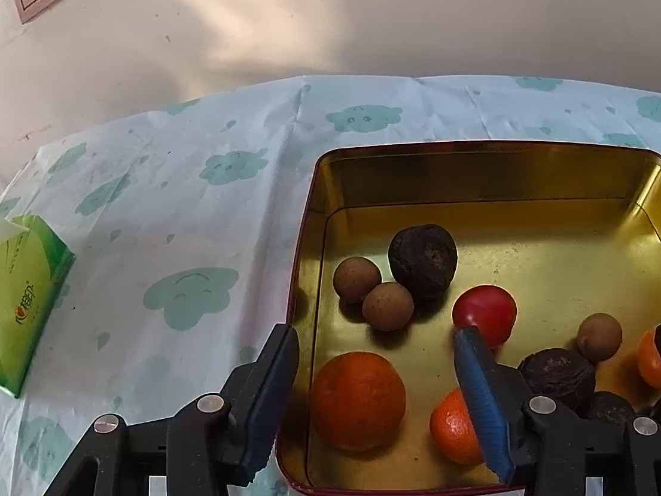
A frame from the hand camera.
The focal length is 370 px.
Input: Vertically in the image, from the large orange at (358, 400) to the dark wrinkled fruit at (424, 259): up or down?
a) up
b) down
Output: a)
Input: Someone wants to drag the cloud-print cloth at (182, 215) to the gold tin tray at (493, 173). Do they drag it right or left in the picture?
a) right
b) left
Output: a)
Input: Please state whether the large orange at (358, 400) is down or up from the cloud-print cloth at (182, 215) in the image frame.
a) down
b) up
Output: a)
Input: The red tomato at (487, 313) is the target. Which way does the cloud-print cloth at (182, 215) have to move in the image to reach it, right or left?
a) right
b) left
Output: a)
Input: Measured from the camera, is the red tomato at (487, 313) closer or farther than the cloud-print cloth at (182, 215)?
a) closer
b) farther
Output: a)
Input: If the dark wrinkled fruit at (424, 259) were picked up and set down at the cloud-print cloth at (182, 215), which way would it have moved across the image: left or right?
a) left
b) right
Output: a)
